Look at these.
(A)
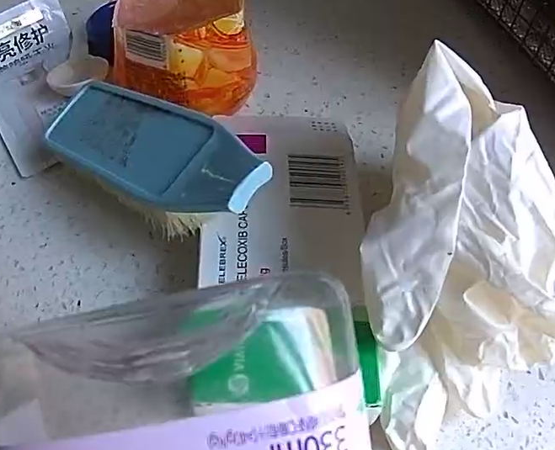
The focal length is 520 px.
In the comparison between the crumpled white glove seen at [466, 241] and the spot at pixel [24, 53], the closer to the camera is the crumpled white glove seen at [466, 241].
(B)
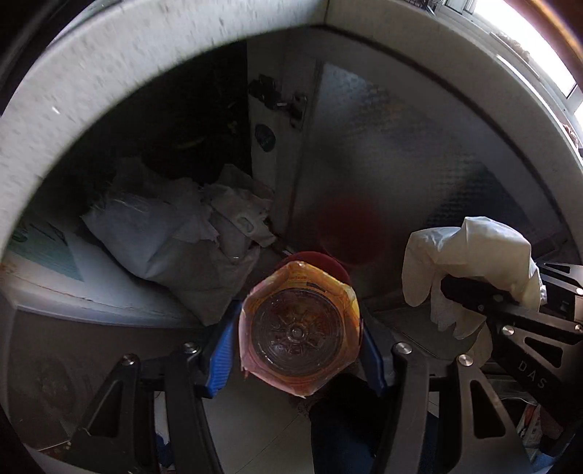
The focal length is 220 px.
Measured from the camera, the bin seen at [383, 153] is 24.1 cm away.
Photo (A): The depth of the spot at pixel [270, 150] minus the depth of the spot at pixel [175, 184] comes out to 3.9 cm.
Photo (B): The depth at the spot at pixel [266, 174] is 45.2 cm.
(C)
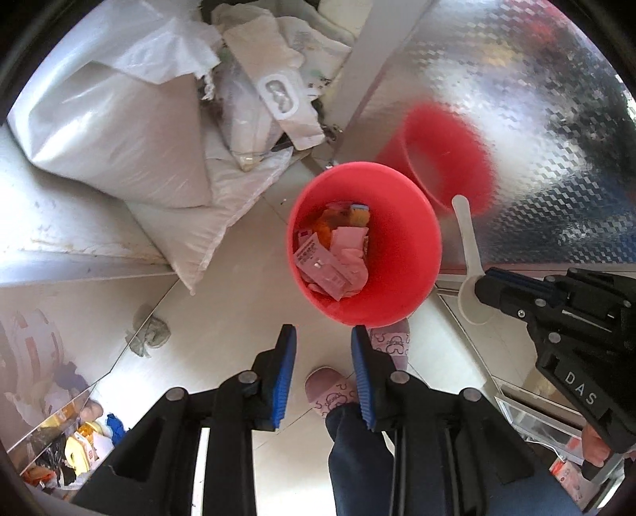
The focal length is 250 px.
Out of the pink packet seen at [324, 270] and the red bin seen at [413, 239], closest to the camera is the red bin.
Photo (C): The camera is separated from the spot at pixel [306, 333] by 55.3 cm.
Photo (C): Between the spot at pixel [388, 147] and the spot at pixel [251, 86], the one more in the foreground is the spot at pixel [251, 86].
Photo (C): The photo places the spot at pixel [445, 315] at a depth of 59.4 cm.
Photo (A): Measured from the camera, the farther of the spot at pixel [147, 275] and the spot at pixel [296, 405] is the spot at pixel [147, 275].
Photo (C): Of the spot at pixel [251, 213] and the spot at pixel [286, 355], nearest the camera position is the spot at pixel [286, 355].
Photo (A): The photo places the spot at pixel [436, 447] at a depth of 15.9 cm.
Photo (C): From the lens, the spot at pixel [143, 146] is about 16.7 cm away.
